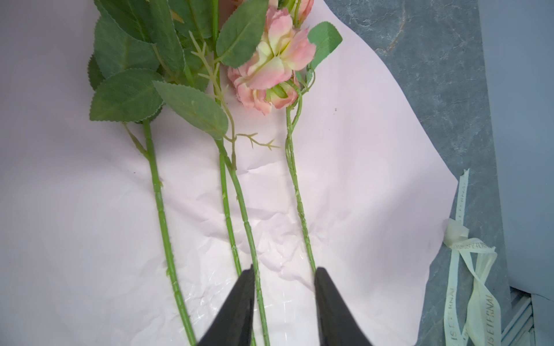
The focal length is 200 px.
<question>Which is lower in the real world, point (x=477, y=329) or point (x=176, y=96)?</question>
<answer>point (x=477, y=329)</answer>
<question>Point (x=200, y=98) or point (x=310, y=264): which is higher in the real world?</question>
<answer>point (x=200, y=98)</answer>
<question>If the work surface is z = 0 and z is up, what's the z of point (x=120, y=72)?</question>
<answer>0.022 metres</answer>
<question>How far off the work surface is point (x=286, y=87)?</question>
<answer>0.030 metres</answer>
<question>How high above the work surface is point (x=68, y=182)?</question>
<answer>0.000 metres</answer>
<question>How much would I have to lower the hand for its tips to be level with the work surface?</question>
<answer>0.101 metres</answer>
